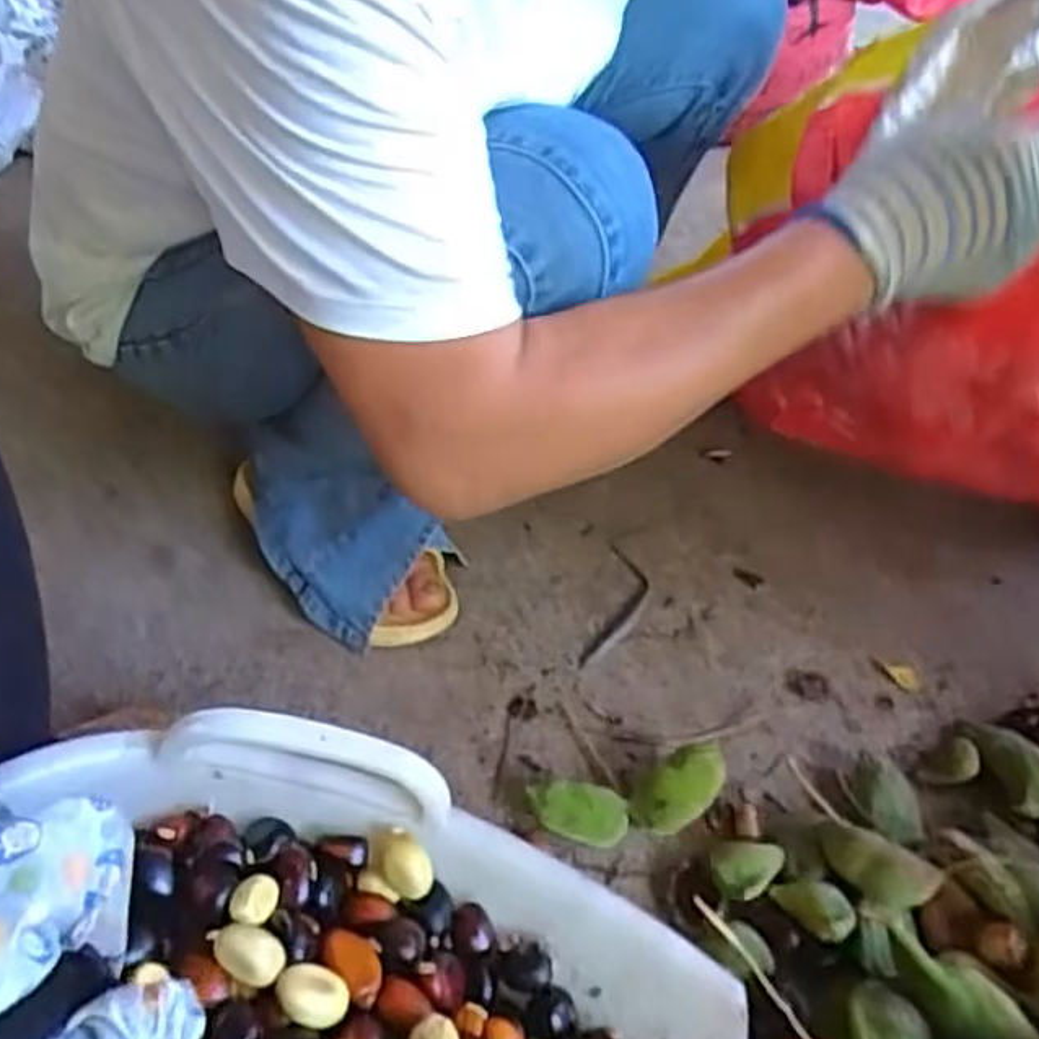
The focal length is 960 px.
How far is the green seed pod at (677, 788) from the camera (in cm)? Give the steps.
Endpoints: (633, 819), (723, 759)
Actual span ≈ 7.1 cm
Apparent span = √((723 − 633)² + (819 − 759)²) = 108 px
Distance from the camera = focal length × actual span ÷ apparent span = 960 × 7.1 ÷ 108 = 63.1 cm
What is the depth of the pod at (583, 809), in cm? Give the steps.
Endpoints: (528, 803), (629, 821)
Actual span ≈ 6.8 cm
Apparent span = √((629 − 528)² + (821 − 803)²) = 103 px
Distance from the camera = focal length × actual span ÷ apparent span = 960 × 6.8 ÷ 103 = 63.4 cm
